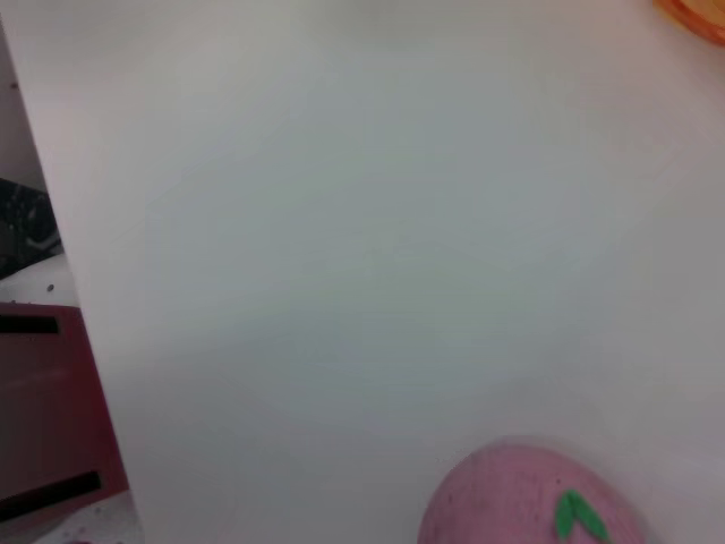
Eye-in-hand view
What is the depth value of the spot at pixel (654, 91) (cm)?
Answer: 23 cm
What's the distance from my viewpoint to the spot at pixel (515, 377) (cm)?
Answer: 23 cm
How far away from the viewer does the spot at pixel (682, 258) sit (cm)?
Answer: 22 cm
Give me the depth of the spot at pixel (304, 404). Give it in cm.
Answer: 24 cm
So how far away from us is the spot at pixel (185, 59) in this picture (cm)?
Answer: 27 cm
Looking at this photo, what's the depth of the spot at pixel (284, 211) (cm)?
Answer: 25 cm
